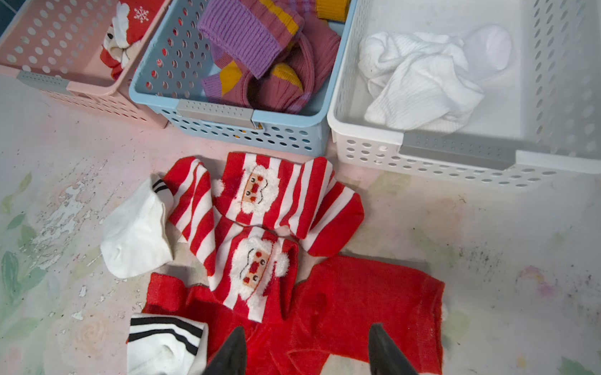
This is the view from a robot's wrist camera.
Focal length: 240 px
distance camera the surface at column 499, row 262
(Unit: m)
The depth is 0.232 m.
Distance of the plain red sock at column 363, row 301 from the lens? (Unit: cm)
It's 22.4 cm away.
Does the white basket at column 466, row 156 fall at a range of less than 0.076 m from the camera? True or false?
False
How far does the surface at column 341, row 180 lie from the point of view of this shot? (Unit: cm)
Somewhere near 28.1 cm.
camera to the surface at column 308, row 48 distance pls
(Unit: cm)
Depth: 28.3 cm.
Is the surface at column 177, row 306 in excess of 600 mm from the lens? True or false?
False
